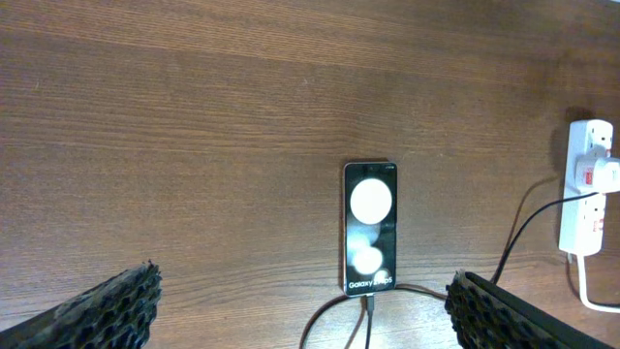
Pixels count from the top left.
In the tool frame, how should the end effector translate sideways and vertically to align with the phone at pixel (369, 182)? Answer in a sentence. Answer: Move the gripper 7.2cm to the right and 10.4cm down.
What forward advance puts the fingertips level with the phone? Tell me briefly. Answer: 26.8cm in the pointing direction.
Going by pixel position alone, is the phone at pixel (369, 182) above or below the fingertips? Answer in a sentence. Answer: The phone at pixel (369, 182) appears above the fingertips in the image.
